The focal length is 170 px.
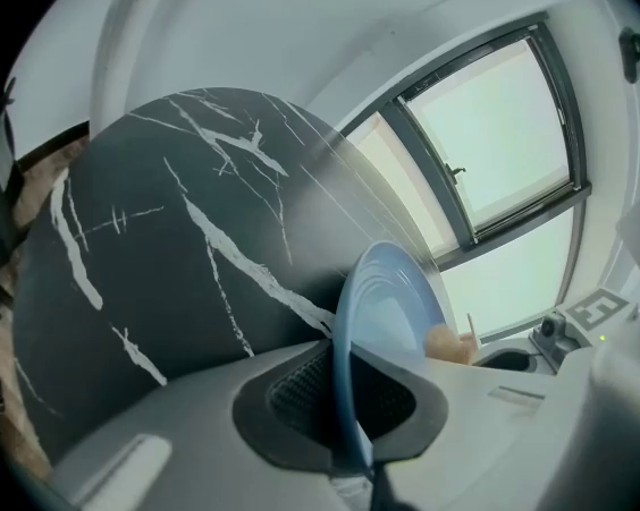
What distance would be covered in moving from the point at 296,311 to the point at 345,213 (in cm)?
14.6

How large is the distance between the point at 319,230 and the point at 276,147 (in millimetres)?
108

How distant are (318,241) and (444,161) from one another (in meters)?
0.89

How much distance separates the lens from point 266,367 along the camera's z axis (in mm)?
71

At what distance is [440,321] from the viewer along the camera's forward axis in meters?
0.20

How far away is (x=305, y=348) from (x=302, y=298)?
33 millimetres

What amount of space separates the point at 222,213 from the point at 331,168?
0.20m

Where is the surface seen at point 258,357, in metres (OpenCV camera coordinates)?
(-0.036, 0.058, 0.087)

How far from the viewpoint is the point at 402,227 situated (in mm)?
399

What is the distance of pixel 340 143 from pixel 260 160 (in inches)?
11.82

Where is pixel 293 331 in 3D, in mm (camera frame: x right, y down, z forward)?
(-16, 46, 98)

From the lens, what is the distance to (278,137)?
184mm

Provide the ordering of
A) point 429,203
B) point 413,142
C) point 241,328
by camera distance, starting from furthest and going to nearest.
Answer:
point 429,203 > point 413,142 > point 241,328

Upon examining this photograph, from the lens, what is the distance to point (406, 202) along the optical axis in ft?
2.66

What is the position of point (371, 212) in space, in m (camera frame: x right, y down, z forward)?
(0.088, -0.075, 0.282)

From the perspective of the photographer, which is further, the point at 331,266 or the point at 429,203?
the point at 429,203

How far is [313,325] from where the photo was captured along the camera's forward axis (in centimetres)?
10.9

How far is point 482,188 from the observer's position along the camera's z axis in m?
0.64

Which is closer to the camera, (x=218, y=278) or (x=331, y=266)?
(x=218, y=278)

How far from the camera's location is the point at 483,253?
2.483ft

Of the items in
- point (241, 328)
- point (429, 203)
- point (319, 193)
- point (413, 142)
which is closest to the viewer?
point (241, 328)

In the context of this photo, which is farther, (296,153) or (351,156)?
(351,156)

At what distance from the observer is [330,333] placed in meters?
0.12
